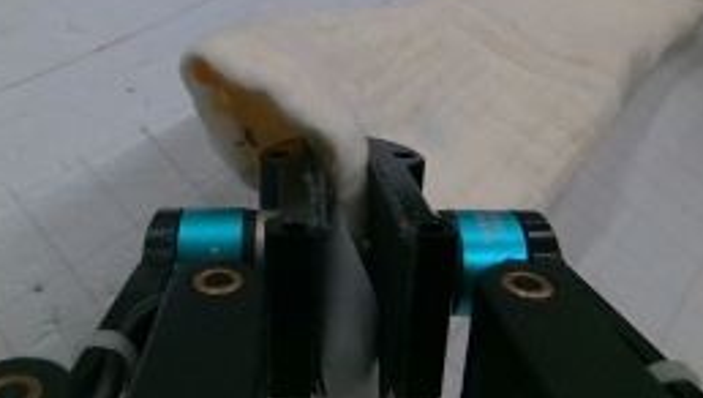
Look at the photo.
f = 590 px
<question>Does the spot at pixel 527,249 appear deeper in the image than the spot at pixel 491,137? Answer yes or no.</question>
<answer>no</answer>
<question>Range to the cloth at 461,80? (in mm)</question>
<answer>199 millimeters</answer>
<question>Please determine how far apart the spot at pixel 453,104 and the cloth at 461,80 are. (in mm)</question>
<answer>12 millimeters</answer>
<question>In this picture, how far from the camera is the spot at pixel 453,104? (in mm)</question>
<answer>192 millimeters</answer>
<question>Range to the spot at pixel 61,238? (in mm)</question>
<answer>139 millimeters</answer>
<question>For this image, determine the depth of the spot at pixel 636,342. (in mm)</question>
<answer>69 millimeters</answer>
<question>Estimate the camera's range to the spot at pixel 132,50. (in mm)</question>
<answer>179 millimeters</answer>
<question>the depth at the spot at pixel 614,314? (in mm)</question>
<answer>73 millimeters</answer>
